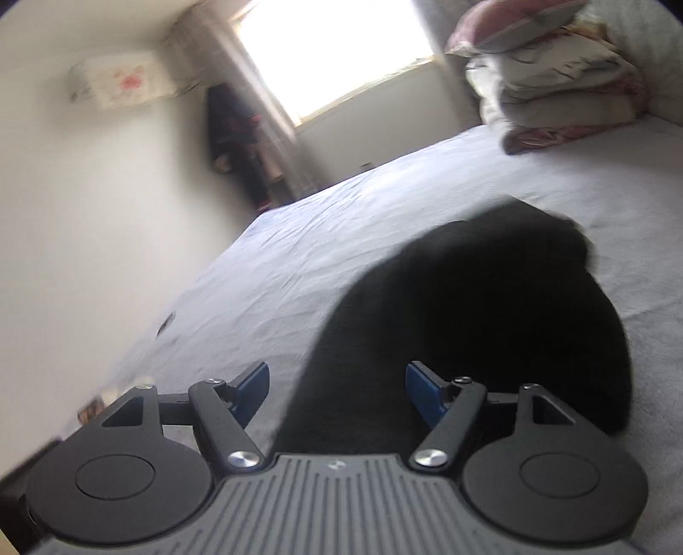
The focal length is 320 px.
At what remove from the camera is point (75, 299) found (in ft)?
4.445

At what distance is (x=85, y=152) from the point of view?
4.724 ft

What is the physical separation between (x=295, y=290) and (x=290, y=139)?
7.291 feet

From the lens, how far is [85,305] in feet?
4.600

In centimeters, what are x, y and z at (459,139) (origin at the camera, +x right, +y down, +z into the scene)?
(53.6, -66.6, 122.4)

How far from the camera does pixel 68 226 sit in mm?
1346

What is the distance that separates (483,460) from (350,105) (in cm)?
273.2

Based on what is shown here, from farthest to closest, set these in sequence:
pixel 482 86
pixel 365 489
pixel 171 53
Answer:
pixel 171 53 → pixel 482 86 → pixel 365 489

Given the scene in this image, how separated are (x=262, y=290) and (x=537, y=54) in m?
0.982

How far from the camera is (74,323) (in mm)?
1330

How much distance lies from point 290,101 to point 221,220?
1230 mm

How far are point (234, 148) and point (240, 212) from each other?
564 mm

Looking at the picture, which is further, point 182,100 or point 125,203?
point 182,100

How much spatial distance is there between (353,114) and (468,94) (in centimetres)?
95.8

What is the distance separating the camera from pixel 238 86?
2239mm

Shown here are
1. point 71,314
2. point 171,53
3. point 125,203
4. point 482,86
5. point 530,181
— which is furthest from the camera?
point 171,53

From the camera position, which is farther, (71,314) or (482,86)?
(71,314)

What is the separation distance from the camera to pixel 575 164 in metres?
0.516

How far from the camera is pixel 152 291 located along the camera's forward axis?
1810mm

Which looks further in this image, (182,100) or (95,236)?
(182,100)

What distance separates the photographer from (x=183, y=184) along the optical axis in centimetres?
213.8

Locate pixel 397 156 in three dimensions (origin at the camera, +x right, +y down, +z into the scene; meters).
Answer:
(0.493, -1.106, 2.439)

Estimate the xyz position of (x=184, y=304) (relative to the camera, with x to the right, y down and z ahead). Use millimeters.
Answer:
(-620, 60, 1177)
